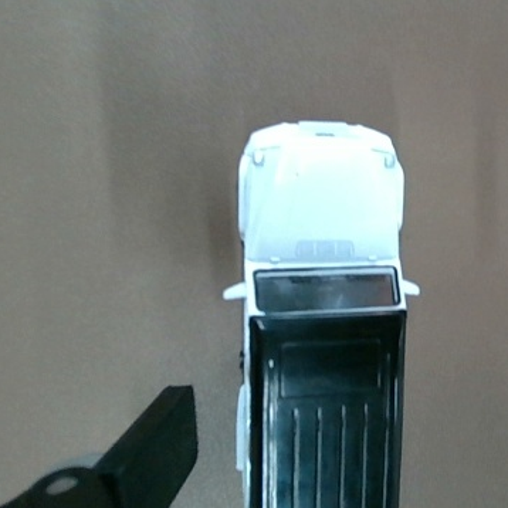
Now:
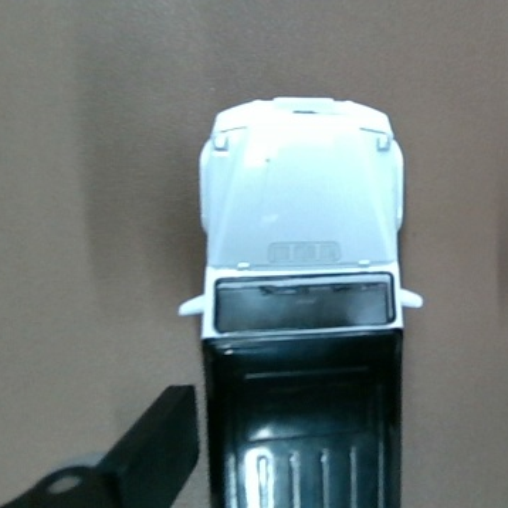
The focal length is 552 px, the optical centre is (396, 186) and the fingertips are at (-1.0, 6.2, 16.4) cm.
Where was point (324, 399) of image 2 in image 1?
[344, 365]
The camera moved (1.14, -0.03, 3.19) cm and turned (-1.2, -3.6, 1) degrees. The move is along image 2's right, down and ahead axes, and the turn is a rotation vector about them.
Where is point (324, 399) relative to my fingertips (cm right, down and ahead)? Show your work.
In image 1: (344, 365)
Lens distortion: small
Corrected for the turn = (344, 365) rotated by (1.2, 3.6, -1) degrees = (382, 352)
Disparity in x = 382 − 324 = 58 px
Pixels from centre = 382 − 396 = -14 px
Depth = (focal length × move right − pixels from centre × move ahead) ÷ disparity = (552 × 1.14 − (-14) × 3.19) ÷ 58 = (629.28 − (-44.66)) ÷ 58 = 673.94 ÷ 58 = 11.6 cm
Right of the camera = (x − centre x) × depth ÷ focal length = (324 − 396) × 11.6 ÷ 552 = -1.5 cm
Down from the camera = (y − centre y) × depth ÷ focal length = (399 − 186) × 11.6 ÷ 552 = 4.5 cm
From the fingertips = (right, down, depth) − fingertips = (-1.5, 4.5, 11.6) − (-1.0, 6.2, 16.4) = (-0.5, -1.7, -4.8) cm
Would closing now pinch that exact spot? no
